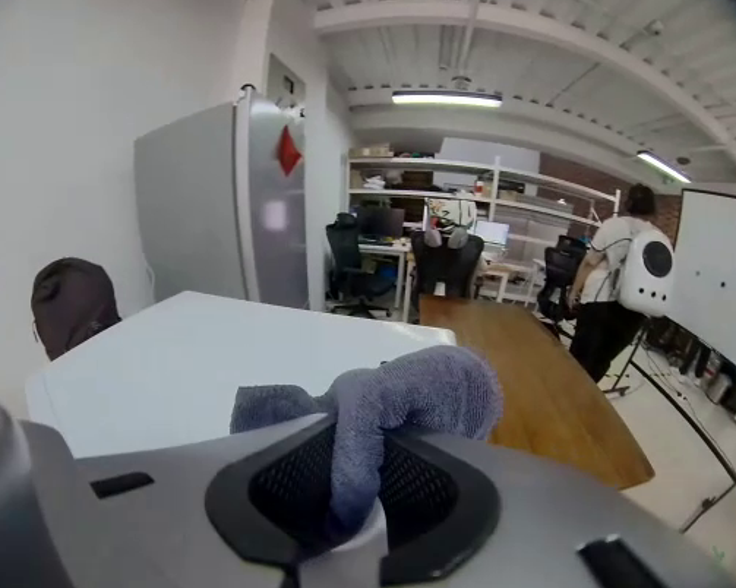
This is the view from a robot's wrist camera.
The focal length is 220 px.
the cloth located at (x=392, y=404)–the surface at (x=218, y=126) distance (metres): 0.8
farther from lens, the cloth located at (x=392, y=404) or the surface at (x=343, y=176): surface at (x=343, y=176)
estimated 3D distance, the surface at (x=343, y=176) to the surface at (x=397, y=176) (metres): 1.5
farther object (the surface at (x=218, y=126) | the surface at (x=236, y=375)): surface at (x=218, y=126)
depth at the surface at (x=561, y=288) (metres): 1.8
nearer to lens (the surface at (x=256, y=274) / the surface at (x=397, y=176)): surface at (x=256, y=274)
